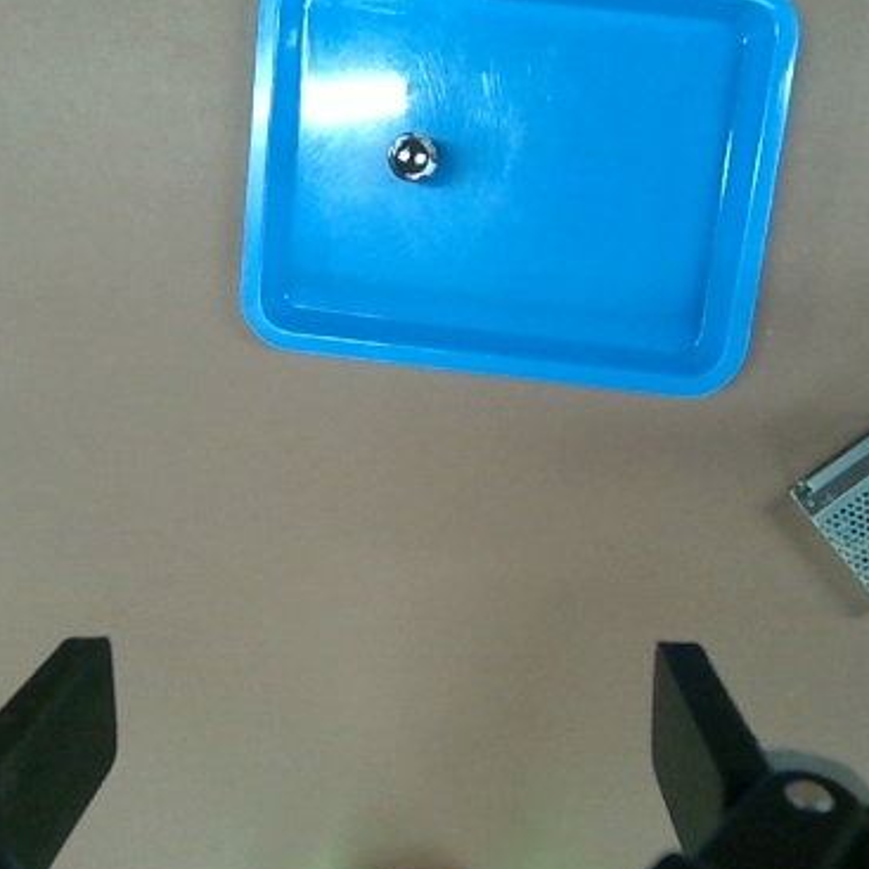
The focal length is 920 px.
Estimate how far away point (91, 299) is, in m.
0.64
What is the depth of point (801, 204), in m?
0.60
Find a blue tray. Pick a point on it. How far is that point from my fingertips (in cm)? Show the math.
Where the fingertips would meet: at (383, 693), depth ≈ 16.4 cm
Blue tray: at (600, 100), depth ≈ 59.8 cm
Forward = object depth − fingertip depth = 59.8 − 16.4 = 43.4 cm
Right of the fingertips ≈ 11.4 cm
Down from the fingertips ≈ -22.3 cm
Total distance = √(forward² + right² + down²) = √(43.4² + 11.4² + (-22.3)²) = 50.1 cm
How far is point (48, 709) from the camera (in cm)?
12.6
